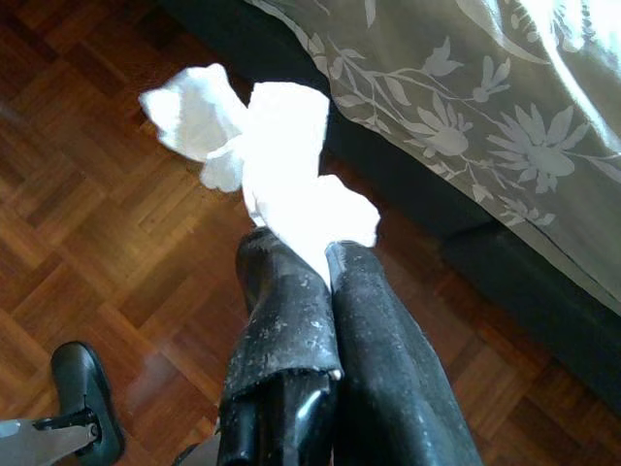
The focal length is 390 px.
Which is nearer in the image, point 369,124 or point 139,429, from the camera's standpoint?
point 369,124

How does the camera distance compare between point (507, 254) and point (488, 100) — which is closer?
point (488, 100)

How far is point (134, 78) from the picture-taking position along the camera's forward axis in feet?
2.421

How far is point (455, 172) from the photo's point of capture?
44.0cm

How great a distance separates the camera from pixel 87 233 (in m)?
0.696

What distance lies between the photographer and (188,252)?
692 millimetres

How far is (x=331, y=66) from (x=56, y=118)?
565 millimetres

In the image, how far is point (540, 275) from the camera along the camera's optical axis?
1.552ft

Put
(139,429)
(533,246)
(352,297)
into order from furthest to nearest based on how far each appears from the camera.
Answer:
(139,429) > (533,246) > (352,297)

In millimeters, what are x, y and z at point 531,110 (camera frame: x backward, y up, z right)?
(-323, 97, 182)

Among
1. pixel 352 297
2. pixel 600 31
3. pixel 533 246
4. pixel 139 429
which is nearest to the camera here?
pixel 352 297

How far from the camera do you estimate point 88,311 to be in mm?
676

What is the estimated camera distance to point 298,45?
487 millimetres

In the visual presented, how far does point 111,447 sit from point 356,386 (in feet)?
2.381

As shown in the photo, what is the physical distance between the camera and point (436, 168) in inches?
18.18

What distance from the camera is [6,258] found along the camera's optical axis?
2.266 ft

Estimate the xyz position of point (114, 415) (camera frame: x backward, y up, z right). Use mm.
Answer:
(-652, -311, -326)

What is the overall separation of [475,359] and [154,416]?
1.877 feet

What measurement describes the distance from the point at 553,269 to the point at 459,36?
0.315 meters

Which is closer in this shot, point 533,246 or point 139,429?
point 533,246

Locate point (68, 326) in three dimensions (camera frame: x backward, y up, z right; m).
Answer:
(-0.673, -0.169, -0.417)

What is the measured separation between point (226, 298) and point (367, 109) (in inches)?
15.87

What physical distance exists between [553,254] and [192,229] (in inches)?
21.51
